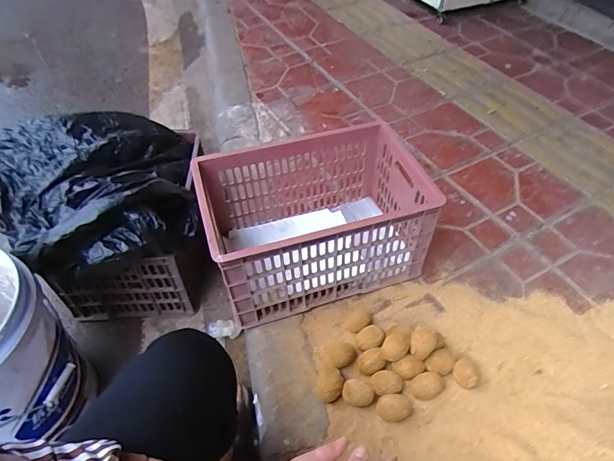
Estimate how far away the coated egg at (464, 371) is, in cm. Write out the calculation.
Edges: (466, 356), (466, 390)
Real size ≈ 6.6 cm
Apparent size = 390 - 356 = 34 px
Focal length ≈ 410 px
Distance = focal length × real size / apparent size = 410 × 6.6 / 34 = 79.6 cm
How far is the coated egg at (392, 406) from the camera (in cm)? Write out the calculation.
Edges: (375, 408), (413, 408)
Real size ≈ 7.0 cm
Apparent size = 413 - 375 = 38 px
Distance = focal length × real size / apparent size = 410 × 7.0 / 38 = 75.5 cm
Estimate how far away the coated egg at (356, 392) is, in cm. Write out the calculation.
Edges: (341, 393), (375, 393)
Real size ≈ 6.4 cm
Apparent size = 375 - 341 = 34 px
Distance = focal length × real size / apparent size = 410 × 6.4 / 34 = 77.2 cm
